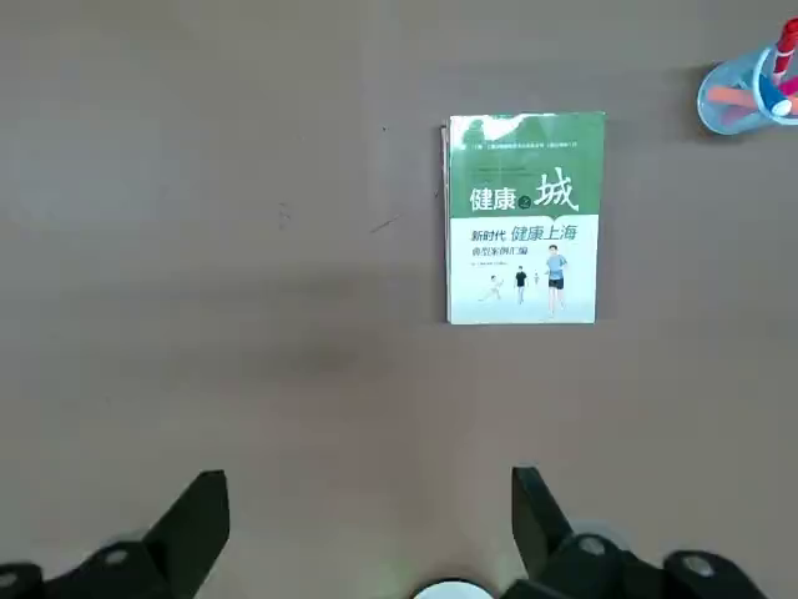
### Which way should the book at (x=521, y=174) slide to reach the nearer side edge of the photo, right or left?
right

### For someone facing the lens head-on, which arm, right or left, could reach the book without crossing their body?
left

